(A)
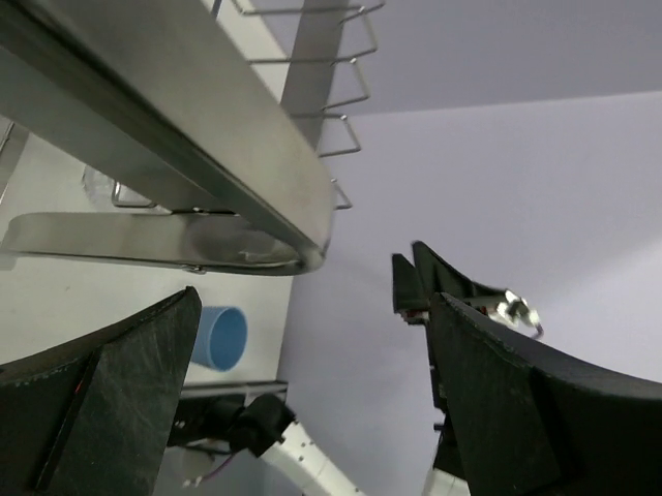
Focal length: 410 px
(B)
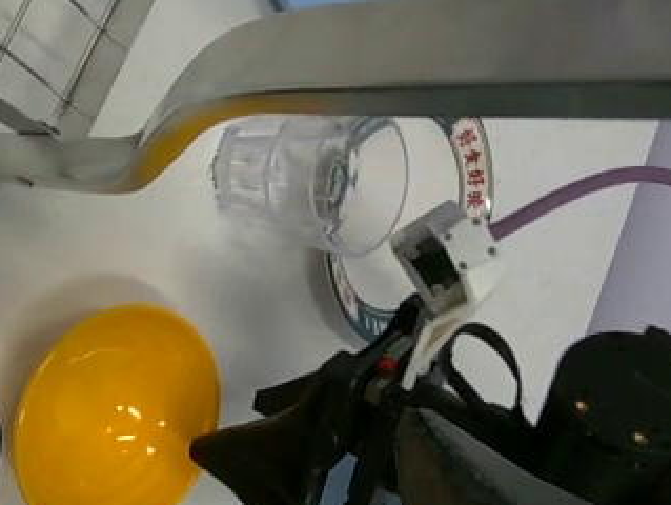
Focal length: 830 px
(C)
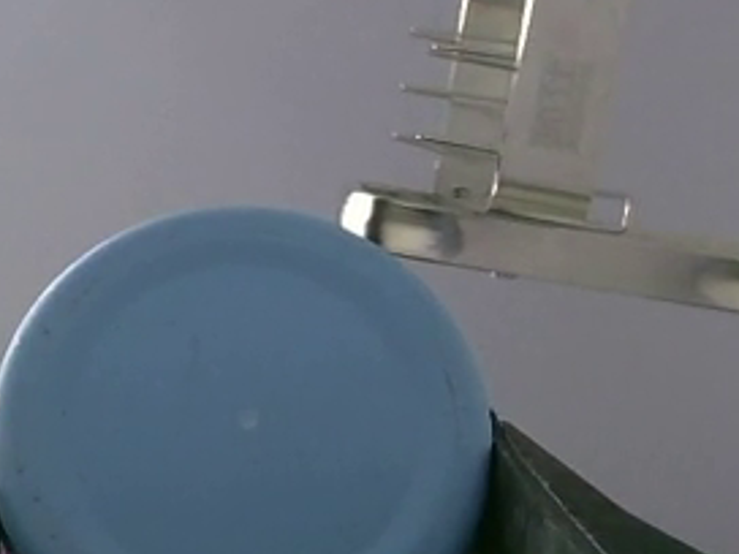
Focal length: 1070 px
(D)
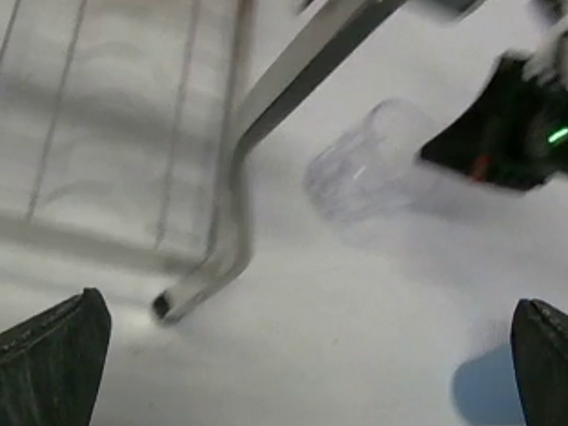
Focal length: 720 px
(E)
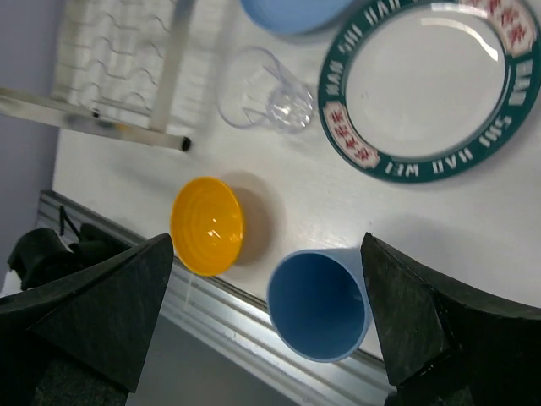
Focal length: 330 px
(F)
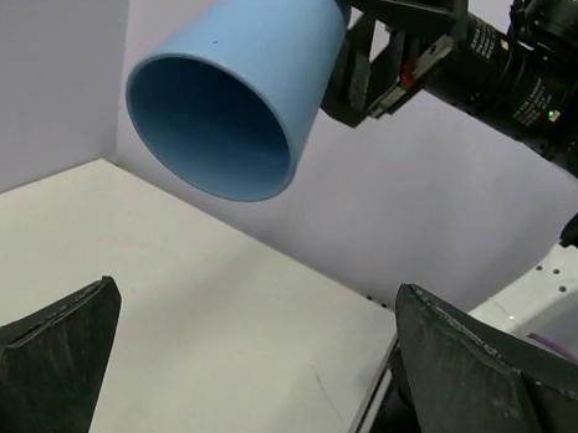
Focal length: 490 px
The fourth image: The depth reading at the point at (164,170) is 56 centimetres.
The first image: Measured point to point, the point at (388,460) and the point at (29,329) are 70 centimetres apart.
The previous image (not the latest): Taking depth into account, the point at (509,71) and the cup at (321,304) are 27 centimetres apart.
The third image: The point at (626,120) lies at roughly 78 centimetres from the camera.
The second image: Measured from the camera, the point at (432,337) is 39 centimetres away.
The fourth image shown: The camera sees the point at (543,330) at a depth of 12 centimetres.
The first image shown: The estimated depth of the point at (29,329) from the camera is 43 centimetres.
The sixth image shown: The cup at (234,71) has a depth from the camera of 19 centimetres.
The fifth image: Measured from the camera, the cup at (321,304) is 32 centimetres away.
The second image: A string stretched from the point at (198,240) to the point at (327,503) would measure 17 centimetres.
